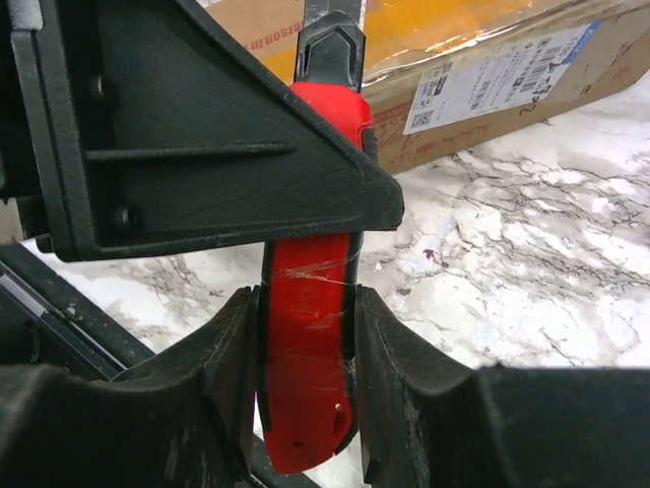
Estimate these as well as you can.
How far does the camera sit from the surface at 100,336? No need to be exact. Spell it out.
three hundred eighty-two millimetres
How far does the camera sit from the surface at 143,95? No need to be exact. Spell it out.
ninety-six millimetres
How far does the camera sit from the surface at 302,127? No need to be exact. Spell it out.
one hundred four millimetres
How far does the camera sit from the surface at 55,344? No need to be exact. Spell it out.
three hundred eighty-two millimetres
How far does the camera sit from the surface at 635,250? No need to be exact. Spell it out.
three hundred twenty-three millimetres
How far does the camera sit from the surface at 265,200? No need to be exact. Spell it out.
one hundred seven millimetres
